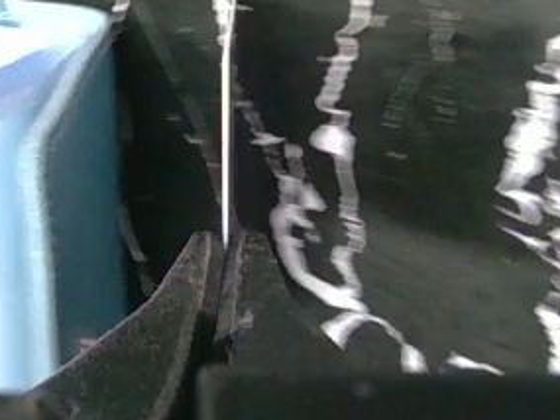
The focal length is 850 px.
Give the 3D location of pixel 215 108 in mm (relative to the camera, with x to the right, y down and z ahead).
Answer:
(-14, -23, 188)

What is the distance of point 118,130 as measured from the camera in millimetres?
199

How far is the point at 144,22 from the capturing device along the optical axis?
18.5cm

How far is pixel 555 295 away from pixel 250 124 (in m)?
0.07

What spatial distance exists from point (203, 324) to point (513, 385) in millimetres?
68

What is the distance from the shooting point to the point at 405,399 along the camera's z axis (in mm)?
34

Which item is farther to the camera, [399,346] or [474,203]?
[399,346]

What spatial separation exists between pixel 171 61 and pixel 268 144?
28 mm

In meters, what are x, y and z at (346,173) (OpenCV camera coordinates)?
(0.014, -0.008, 0.184)

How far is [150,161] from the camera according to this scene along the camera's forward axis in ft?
0.66

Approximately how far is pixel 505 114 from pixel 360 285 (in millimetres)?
53

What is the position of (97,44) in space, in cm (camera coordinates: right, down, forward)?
(-3.9, -3.5, 17.9)

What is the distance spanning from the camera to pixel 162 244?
0.689ft

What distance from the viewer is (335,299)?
0.654 feet

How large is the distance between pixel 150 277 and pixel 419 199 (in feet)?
0.24

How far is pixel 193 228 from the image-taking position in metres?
0.20

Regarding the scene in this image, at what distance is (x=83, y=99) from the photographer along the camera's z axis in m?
0.17

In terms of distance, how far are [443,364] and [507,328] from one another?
0.060ft

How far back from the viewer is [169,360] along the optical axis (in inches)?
3.47
